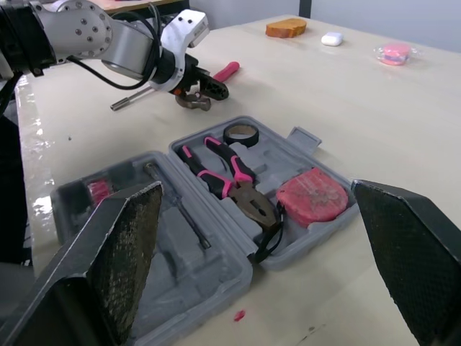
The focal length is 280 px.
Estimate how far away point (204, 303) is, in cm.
19.1
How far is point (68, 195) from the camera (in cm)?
29.3
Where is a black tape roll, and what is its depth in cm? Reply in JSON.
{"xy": [234, 130], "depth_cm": 35.1}
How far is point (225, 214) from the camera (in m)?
0.25
